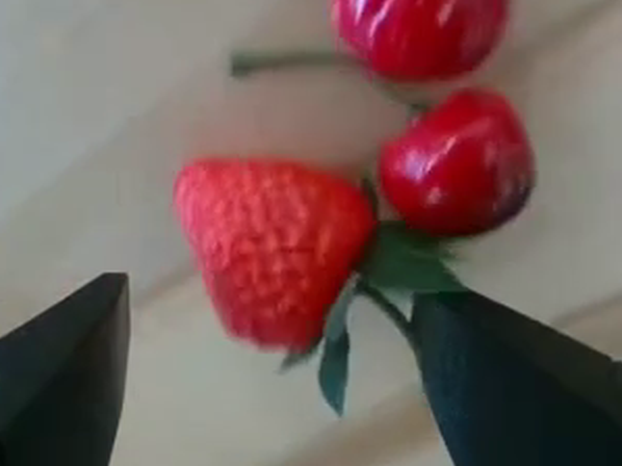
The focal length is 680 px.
Is the spot at pixel 481,363 in excess of 0.14 m from the lens? (Y/N)
N
What's the z-distance of the red strawberry at 265,240 from the camera?
0.102 m
depth of the spot at pixel 571,36
0.112 m
How far into the scene is the spot at pixel 132,154, counting from the camera?
0.120 m
